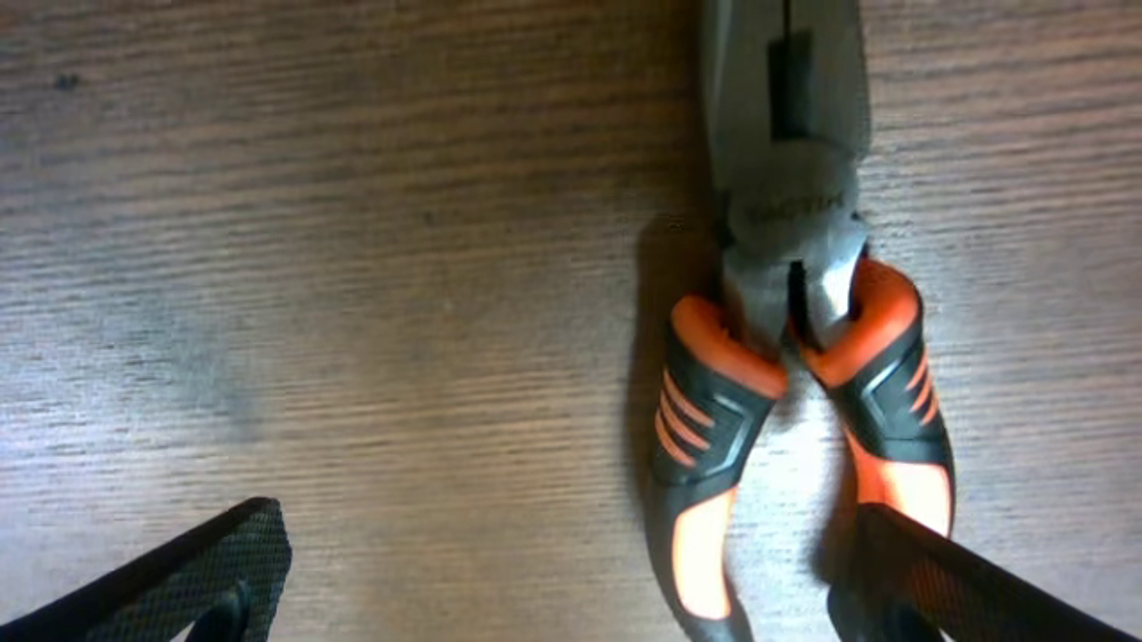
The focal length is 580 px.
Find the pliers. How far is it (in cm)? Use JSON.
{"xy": [810, 295], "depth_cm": 7.8}
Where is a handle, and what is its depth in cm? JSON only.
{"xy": [723, 386], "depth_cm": 8.3}
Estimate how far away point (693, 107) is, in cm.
7.8
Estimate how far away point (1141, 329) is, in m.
0.10
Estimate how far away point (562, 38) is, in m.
0.07
